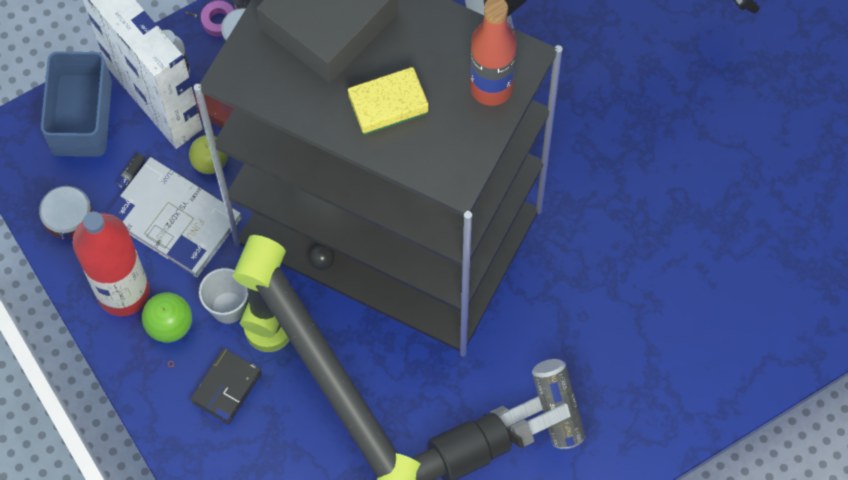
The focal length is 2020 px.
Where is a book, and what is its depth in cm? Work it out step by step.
Location: (173, 216)
Edge pixels: (127, 187), (219, 245)
Apparent span = √((219 − 127)² + (245 − 187)²) = 109 px
Actual span ≈ 18.9 cm
Depth = focal length × actual span / apparent span = 2020 × 18.9 / 109 = 350.3 cm
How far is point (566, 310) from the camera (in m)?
3.320
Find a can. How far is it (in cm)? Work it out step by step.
Location: (64, 210)
Edge pixels: (48, 230), (79, 189)
Apparent span = √((79 − 48)² + (230 − 189)²) = 51 px
Actual span ≈ 8.7 cm
Depth = focal length × actual span / apparent span = 2020 × 8.7 / 51 = 344.6 cm
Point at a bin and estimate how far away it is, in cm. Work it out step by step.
Location: (76, 103)
Edge pixels: (72, 155), (80, 52)
Apparent span = √((80 − 72)² + (155 − 52)²) = 103 px
Actual span ≈ 17.7 cm
Depth = focal length × actual span / apparent span = 2020 × 17.7 / 103 = 347.1 cm
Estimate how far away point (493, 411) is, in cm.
311.5
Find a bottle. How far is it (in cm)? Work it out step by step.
Location: (493, 56)
Edge pixels: (471, 52), (515, 53)
Apparent span = √((515 − 471)² + (53 − 52)²) = 44 px
Actual span ≈ 5.8 cm
Depth = focal length × actual span / apparent span = 2020 × 5.8 / 44 = 266.3 cm
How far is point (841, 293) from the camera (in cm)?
332.7
